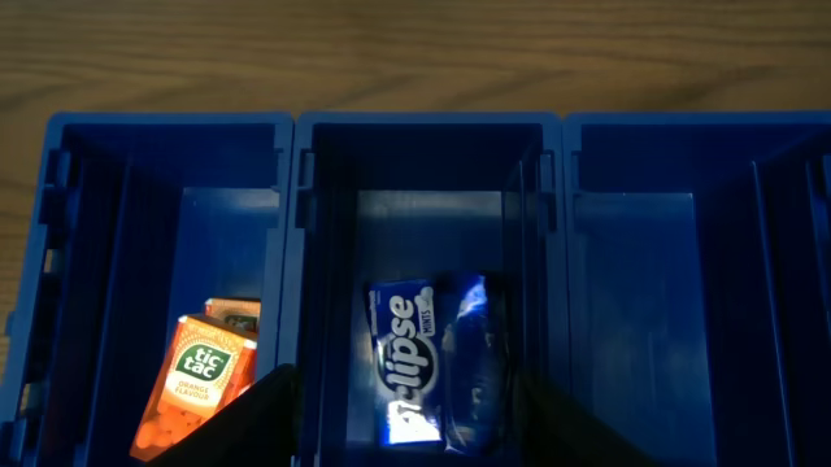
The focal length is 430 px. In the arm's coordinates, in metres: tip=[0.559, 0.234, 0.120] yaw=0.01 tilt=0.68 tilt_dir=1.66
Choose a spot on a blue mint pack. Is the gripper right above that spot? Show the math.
Blue mint pack: at (429, 357)
Where the gripper would land: (428, 341)
Gap right in the image ≈ 0.000 m
Gap up in the image ≈ -0.007 m
Image right, in the arm's axes = (cos(yaw), sin(yaw)) = (cos(0.01), sin(0.01)) = (1.000, 0.010)
Image up, in the arm's axes = (-sin(yaw), cos(yaw)) = (-0.010, 1.000)
Move = gap right * image right + gap up * image up = 0.000 * (1.000, 0.010) + (-0.007) * (-0.010, 1.000) = (0.000, -0.007) m
Target = tip + move = (0.559, 0.234) + (0.000, -0.007) = (0.559, 0.227) m
Distance to move = sqrt(0.000^2 + (-0.007)^2) = 0.007 m
Lined up (within 0.02 m)? 0.007 < 0.02, so yes
